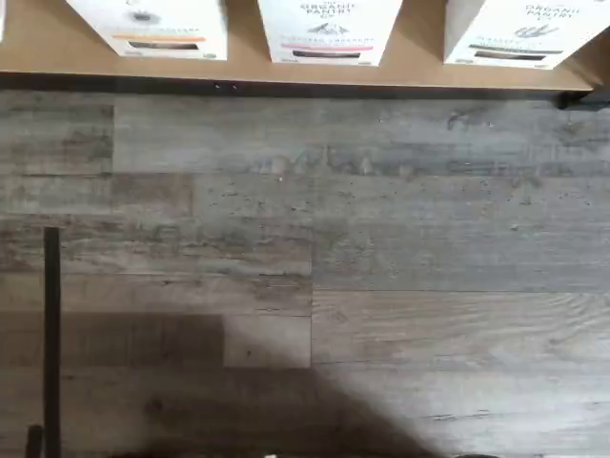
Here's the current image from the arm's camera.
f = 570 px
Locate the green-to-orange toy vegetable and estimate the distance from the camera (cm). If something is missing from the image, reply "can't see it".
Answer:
can't see it
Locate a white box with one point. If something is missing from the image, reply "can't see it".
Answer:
(520, 26)
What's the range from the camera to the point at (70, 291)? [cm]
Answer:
70.7
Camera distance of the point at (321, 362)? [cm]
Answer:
70.5
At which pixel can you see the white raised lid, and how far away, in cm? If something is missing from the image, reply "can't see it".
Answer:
can't see it
